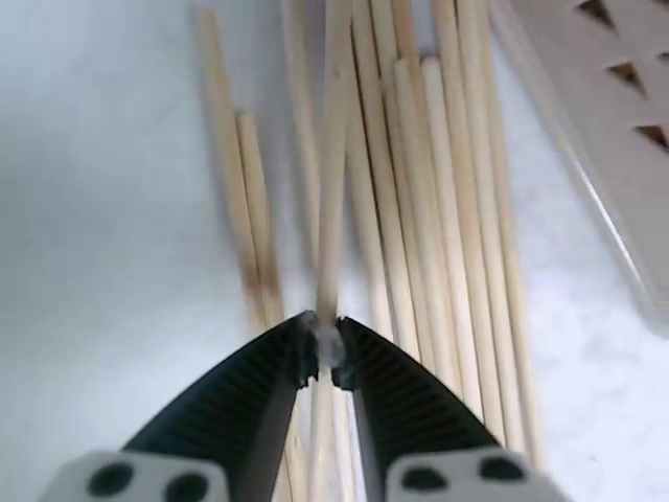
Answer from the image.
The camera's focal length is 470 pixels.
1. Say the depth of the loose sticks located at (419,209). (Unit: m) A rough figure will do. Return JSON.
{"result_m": 0.14}
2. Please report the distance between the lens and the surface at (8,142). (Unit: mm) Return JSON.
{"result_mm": 120}
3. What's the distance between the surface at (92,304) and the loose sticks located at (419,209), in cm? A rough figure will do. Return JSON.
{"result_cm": 10}
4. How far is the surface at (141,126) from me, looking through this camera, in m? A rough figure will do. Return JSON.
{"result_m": 0.12}
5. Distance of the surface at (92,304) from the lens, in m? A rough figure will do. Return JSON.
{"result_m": 0.13}
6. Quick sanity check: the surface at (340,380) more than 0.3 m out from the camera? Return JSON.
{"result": false}
